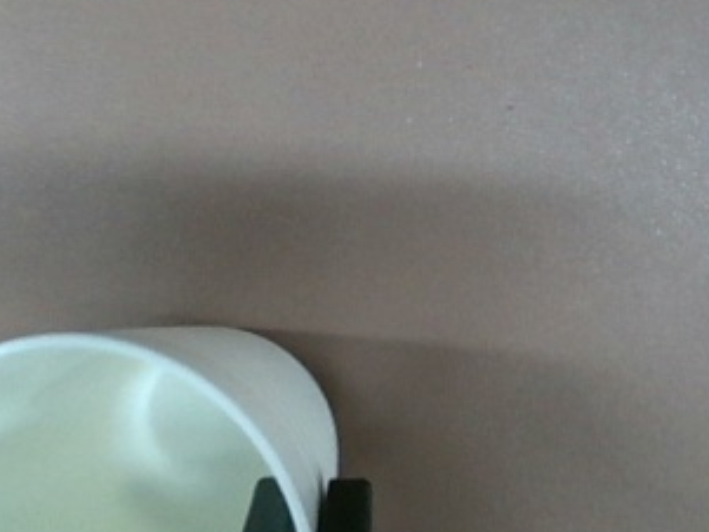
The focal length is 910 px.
Q1. Estimate how far from the lens the surface at (418, 321) is. Measure in metres.
A1. Around 0.210 m

Q2. What's the camera's distance to the surface at (403, 521) in metres?
A2. Around 0.214 m

Q3. How far off is the surface at (316, 382) from whoever took this picture in metres?
A3. Around 0.215 m

Q4. Where along the depth axis is the surface at (10, 500), counting from the camera in metres?
A4. Around 0.185 m

Q5. What's the depth of the surface at (658, 48) in this frame in metres?
A5. Around 0.197 m

